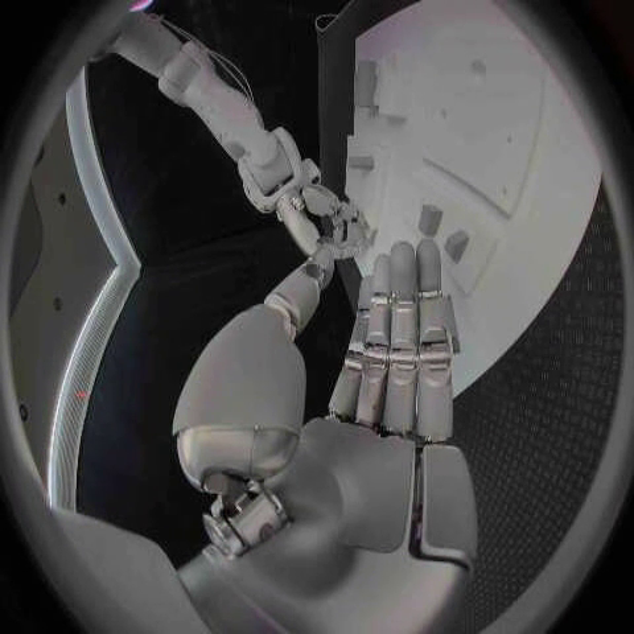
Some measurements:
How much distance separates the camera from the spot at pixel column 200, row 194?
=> Around 1076mm
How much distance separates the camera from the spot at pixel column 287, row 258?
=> Around 1336mm
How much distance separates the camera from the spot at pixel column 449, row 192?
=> Around 129mm
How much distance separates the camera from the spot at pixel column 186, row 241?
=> Around 1344mm
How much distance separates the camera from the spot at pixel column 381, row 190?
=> Around 252mm
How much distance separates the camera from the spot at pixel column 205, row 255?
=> Around 1368mm
